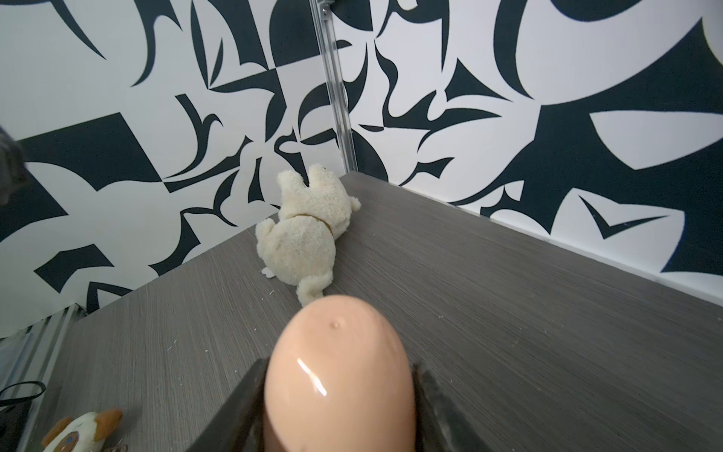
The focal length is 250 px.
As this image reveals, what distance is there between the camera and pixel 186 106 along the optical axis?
0.532m

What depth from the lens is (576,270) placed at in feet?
1.120

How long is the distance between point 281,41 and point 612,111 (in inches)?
24.40

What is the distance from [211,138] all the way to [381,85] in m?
0.404

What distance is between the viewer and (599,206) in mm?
351

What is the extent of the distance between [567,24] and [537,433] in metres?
0.419

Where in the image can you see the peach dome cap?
(336, 371)

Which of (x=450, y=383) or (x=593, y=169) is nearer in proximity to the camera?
(x=450, y=383)

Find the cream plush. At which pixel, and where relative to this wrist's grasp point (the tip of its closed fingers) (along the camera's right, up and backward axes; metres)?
[309, 235], offset (-0.060, 0.040, -0.292)

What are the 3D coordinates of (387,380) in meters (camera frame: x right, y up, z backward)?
(0.011, -0.040, -0.071)

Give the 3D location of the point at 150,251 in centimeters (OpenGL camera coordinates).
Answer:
(-46.0, -5.0, -58.7)

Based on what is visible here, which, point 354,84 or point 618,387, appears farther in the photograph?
point 354,84

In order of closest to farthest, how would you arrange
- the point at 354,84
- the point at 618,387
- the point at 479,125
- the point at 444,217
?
1. the point at 618,387
2. the point at 479,125
3. the point at 444,217
4. the point at 354,84

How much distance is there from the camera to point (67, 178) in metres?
0.469

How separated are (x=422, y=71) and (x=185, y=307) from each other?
1.972 feet

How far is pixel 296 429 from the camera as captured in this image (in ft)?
0.215

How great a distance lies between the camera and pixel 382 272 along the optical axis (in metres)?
0.417

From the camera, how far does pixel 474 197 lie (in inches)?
19.93

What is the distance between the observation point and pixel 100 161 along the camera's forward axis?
0.486 m
